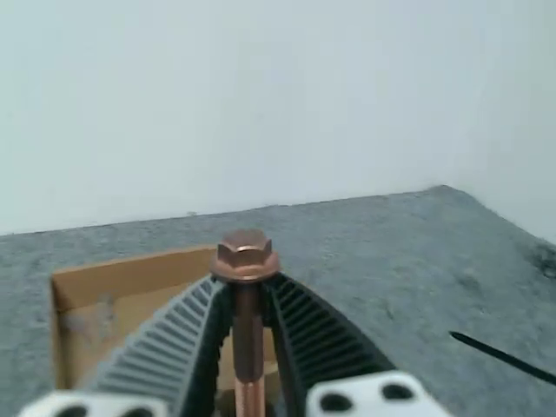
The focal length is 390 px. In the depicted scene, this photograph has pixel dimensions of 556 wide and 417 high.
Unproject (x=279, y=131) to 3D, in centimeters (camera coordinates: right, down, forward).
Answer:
(0.3, -10.2, 50.6)

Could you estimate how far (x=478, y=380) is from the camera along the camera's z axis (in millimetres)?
338

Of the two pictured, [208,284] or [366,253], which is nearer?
[208,284]

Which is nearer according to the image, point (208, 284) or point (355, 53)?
point (208, 284)

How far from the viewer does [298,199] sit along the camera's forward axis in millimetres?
588

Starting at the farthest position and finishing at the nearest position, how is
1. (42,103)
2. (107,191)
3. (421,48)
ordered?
1. (421,48)
2. (107,191)
3. (42,103)

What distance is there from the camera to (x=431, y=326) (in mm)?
389

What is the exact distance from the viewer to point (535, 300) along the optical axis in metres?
0.46

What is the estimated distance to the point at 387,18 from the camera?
0.49 metres

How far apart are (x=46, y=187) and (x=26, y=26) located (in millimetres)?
155

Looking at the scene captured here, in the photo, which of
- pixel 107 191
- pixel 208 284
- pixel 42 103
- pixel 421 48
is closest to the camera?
pixel 208 284

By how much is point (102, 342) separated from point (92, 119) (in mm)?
218

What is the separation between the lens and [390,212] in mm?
587

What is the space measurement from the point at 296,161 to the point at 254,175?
2.54 inches

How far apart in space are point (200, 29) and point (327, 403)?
39.9 cm

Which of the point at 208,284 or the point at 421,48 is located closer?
the point at 208,284

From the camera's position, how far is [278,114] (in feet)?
1.61

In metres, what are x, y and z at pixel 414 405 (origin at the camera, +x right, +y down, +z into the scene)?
(0.024, 0.034, 0.068)

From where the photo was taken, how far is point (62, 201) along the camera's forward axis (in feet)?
1.39

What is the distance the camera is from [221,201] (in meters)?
0.52

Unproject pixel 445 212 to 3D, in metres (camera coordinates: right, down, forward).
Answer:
(0.265, 0.003, 0.619)

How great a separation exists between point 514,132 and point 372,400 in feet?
2.17

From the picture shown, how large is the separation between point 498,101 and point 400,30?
0.24 metres
